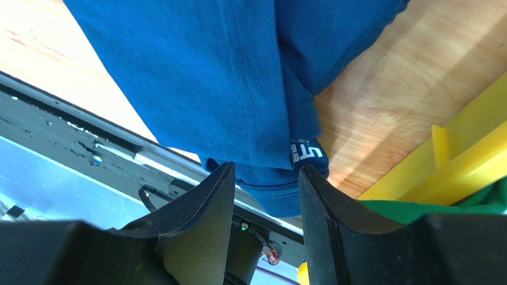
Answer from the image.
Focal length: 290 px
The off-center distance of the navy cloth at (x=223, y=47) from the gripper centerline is 2.0 centimeters to the left.
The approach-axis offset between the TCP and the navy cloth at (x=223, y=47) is 3.5 centimeters.
